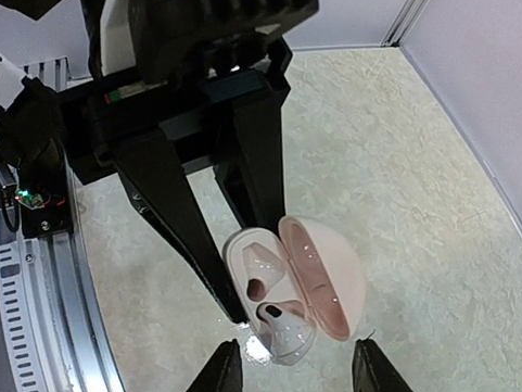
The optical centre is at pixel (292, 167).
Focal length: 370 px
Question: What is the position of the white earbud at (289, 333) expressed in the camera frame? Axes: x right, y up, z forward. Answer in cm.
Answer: (-0.1, -5.3, 11.0)

